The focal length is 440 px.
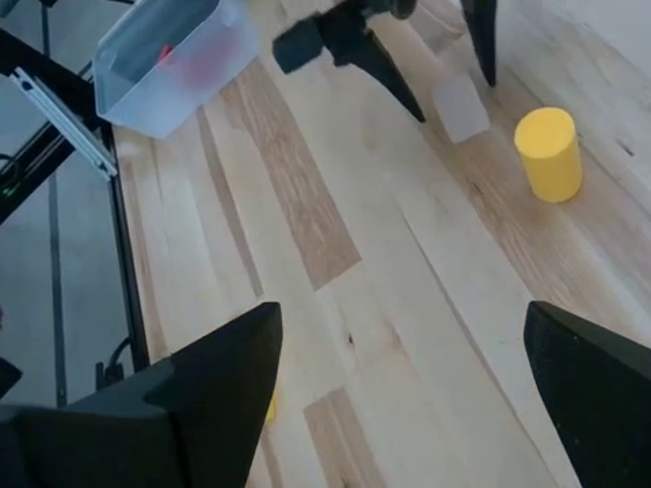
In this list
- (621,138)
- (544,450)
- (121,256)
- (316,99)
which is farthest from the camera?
(121,256)

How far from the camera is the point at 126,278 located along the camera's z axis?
0.488 m

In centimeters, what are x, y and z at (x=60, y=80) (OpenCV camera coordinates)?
(-32.0, -19.8, 56.1)

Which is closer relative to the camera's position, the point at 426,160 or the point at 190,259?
the point at 426,160

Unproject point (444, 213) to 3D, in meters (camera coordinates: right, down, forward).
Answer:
(0.084, -0.021, 0.304)

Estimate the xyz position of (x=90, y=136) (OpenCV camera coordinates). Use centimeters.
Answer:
(-28.4, -13.1, 55.8)

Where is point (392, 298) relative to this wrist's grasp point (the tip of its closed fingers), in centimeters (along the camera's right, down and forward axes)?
(2.8, 1.9, 20.0)

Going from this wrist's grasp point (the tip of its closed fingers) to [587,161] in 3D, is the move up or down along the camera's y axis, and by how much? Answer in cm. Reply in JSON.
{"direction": "up", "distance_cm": 7.0}

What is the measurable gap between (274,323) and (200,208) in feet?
1.235

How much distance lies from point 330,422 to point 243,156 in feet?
0.867

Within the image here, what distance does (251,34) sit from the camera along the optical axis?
468 mm

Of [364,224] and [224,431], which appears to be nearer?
[224,431]

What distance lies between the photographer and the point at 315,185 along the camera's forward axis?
380 millimetres

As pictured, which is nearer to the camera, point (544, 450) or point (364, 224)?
point (544, 450)

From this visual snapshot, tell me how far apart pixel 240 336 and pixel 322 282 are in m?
0.259

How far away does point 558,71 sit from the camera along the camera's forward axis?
0.288 meters

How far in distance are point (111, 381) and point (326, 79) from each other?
0.329 meters

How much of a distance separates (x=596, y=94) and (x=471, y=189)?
98 millimetres

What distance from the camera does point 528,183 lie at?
27.7cm

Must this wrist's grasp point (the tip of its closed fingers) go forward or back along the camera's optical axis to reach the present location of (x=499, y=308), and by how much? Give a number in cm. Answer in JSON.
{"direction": "forward", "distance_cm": 15.7}

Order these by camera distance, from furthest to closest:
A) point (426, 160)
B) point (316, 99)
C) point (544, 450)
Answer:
point (316, 99) > point (426, 160) > point (544, 450)

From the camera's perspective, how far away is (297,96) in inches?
16.74

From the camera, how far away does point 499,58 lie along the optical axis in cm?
31.6

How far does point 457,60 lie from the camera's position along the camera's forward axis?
0.337 meters

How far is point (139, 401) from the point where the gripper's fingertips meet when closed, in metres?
0.064

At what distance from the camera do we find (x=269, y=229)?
39.3 centimetres

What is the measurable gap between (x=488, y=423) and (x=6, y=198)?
0.723m
